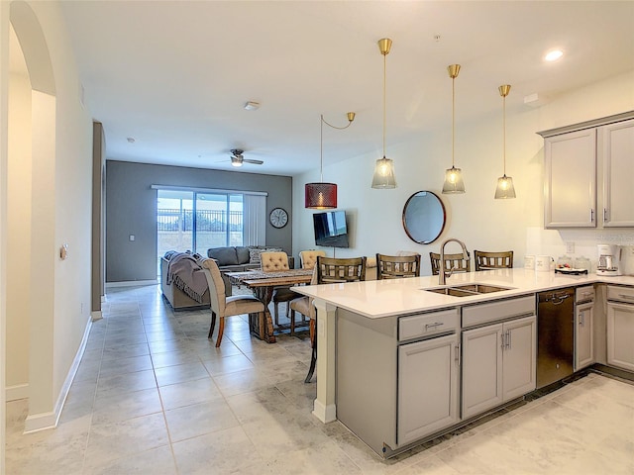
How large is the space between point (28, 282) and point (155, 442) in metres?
1.67

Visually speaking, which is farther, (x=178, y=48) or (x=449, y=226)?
(x=449, y=226)

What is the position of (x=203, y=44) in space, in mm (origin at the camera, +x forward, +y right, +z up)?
(2793, -910, 1553)

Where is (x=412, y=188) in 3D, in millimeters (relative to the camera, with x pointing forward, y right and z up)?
(5566, 1528, 784)

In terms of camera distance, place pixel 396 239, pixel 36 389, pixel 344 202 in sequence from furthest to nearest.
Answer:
pixel 344 202
pixel 396 239
pixel 36 389

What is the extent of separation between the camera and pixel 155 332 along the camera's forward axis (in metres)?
4.39

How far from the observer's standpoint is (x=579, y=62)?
3.06 meters

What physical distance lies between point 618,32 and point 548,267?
6.93 ft

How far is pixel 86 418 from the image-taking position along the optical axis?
93.7 inches

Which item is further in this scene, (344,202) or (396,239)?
(344,202)

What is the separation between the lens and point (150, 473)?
72.1 inches

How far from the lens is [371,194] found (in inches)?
257

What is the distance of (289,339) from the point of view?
4125 mm

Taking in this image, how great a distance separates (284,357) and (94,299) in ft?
10.6

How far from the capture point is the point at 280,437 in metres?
2.15

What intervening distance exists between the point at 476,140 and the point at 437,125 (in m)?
0.57

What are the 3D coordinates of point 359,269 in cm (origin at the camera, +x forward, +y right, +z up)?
(321, 39, -30)

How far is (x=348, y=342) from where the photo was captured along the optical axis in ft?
7.31

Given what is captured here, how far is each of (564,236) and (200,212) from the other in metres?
7.46

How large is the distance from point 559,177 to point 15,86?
488 centimetres

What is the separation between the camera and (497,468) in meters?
1.88

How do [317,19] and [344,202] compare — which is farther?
[344,202]

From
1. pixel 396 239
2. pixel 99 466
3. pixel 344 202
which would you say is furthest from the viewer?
pixel 344 202
